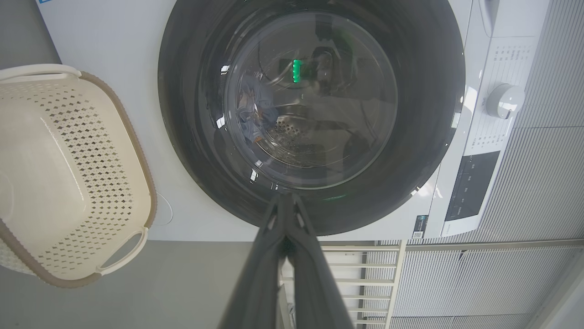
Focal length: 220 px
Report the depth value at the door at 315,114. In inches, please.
About 15.3 in.
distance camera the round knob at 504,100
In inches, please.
About 13.8 in.
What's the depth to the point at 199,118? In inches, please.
About 14.0 in.
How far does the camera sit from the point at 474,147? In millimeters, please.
About 388 mm.
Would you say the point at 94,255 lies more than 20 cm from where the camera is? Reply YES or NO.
YES.
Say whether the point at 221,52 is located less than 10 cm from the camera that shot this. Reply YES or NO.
NO.
